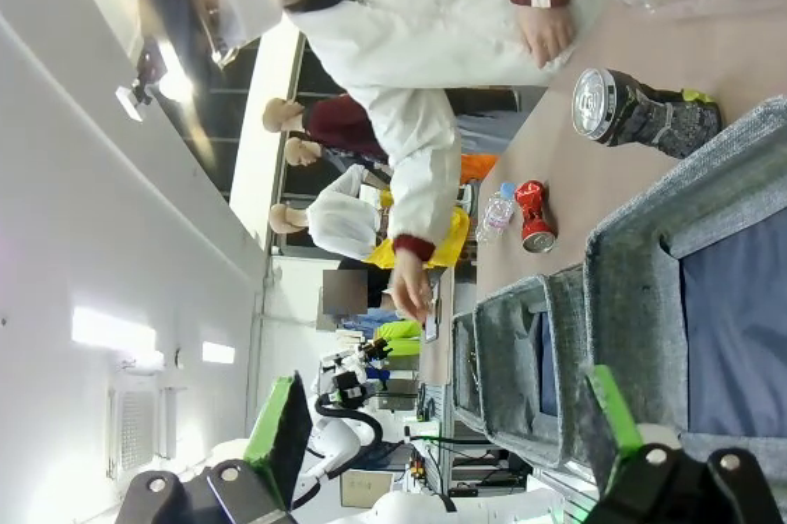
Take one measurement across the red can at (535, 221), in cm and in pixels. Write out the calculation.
Real span ≈ 12.1 cm
Edge pixels: (529, 180), (541, 252)
Span in pixels = √((541 − 529)² + (252 − 180)²) = 73 px
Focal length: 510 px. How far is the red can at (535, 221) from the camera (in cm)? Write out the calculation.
Distance = focal length × real span / span in pixels = 510 × 12.1 / 73 = 84.5 cm
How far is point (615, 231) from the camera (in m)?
0.431
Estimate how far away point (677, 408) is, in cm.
40.3
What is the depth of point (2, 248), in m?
1.533
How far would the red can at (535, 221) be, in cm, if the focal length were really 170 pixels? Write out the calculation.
Distance = focal length × real span / span in pixels = 170 × 12.1 / 73 = 28.2 cm
